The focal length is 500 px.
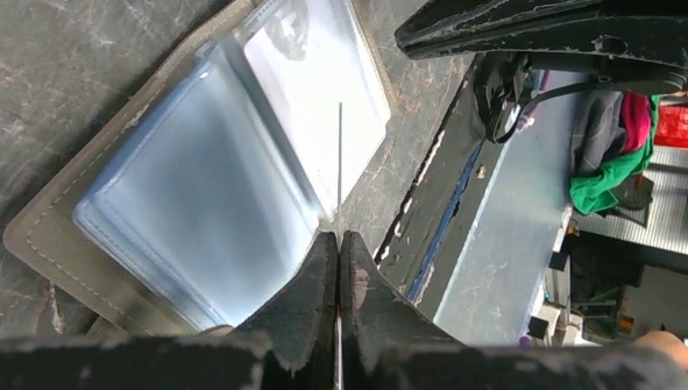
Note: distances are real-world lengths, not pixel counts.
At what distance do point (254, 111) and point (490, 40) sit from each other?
0.091 metres

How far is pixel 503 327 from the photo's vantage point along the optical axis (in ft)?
1.968

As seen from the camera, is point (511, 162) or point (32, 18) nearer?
point (32, 18)

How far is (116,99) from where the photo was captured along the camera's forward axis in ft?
0.454

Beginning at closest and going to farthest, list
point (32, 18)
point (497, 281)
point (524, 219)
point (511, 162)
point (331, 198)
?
point (32, 18) → point (331, 198) → point (511, 162) → point (497, 281) → point (524, 219)

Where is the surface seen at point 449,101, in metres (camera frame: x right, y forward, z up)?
(0.071, 0.335, 0.063)

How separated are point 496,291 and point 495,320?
0.155 ft

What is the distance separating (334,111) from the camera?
0.206m

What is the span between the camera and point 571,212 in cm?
84.4

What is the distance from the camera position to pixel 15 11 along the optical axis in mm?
113

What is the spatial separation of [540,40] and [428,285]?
0.220m

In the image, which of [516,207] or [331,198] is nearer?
[331,198]

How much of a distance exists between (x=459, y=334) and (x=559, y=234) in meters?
0.444

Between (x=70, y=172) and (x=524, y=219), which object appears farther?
(x=524, y=219)

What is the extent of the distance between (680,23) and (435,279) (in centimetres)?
25.4

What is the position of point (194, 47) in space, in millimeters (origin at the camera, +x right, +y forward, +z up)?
(-46, 153, 45)

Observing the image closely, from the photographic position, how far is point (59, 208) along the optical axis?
13.1 cm

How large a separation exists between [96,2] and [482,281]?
0.423 metres

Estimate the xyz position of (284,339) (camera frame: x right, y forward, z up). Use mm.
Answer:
(-8, 73, -21)

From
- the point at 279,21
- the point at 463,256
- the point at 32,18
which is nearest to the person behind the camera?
the point at 32,18

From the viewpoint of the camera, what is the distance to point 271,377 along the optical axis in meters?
0.037

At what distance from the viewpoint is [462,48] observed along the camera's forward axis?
0.192 m

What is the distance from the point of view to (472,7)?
0.600 ft
